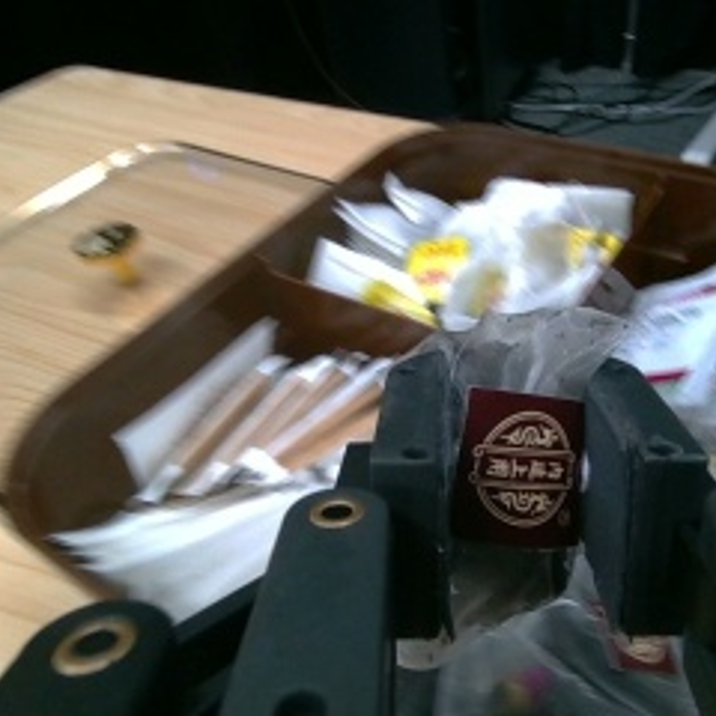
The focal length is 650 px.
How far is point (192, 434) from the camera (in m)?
0.226
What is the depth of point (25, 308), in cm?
35.0
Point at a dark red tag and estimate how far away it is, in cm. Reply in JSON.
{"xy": [517, 481], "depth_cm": 9.2}
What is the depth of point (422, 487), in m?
0.074
